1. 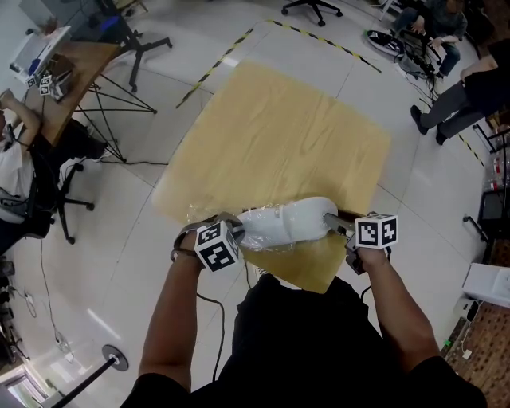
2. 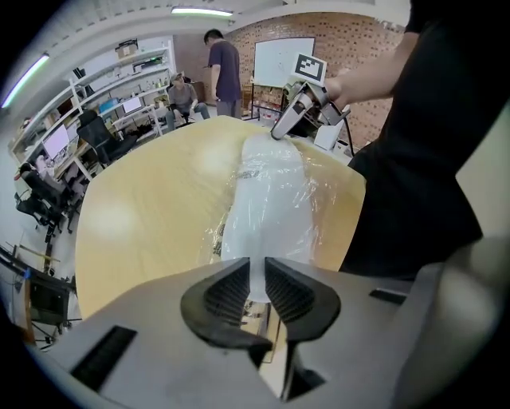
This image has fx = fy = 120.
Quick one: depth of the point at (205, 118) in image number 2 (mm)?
About 1884 mm.
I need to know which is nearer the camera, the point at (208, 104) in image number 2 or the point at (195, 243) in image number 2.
The point at (195, 243) in image number 2.
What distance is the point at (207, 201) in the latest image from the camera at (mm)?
About 177 mm.
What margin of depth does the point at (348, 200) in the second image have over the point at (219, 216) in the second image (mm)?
About 28 mm.
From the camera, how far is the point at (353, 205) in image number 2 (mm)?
About 184 mm.
